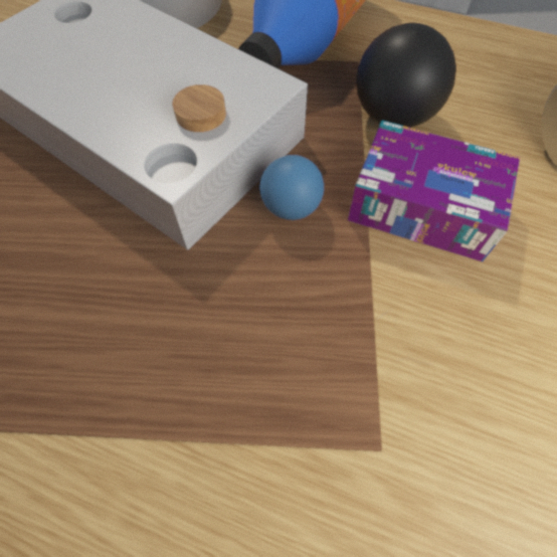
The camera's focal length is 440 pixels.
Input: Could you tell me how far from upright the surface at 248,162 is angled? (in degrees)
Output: 0
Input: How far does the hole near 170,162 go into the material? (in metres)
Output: 0.009
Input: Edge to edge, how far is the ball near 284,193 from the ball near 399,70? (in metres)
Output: 0.065
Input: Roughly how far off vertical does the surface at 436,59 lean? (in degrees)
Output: 53
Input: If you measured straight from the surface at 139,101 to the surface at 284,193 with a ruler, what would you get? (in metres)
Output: 0.111
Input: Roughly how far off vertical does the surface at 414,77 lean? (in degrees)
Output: 39
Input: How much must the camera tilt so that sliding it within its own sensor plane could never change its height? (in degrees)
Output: 29
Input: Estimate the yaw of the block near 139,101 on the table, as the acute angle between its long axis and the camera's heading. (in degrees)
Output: 52
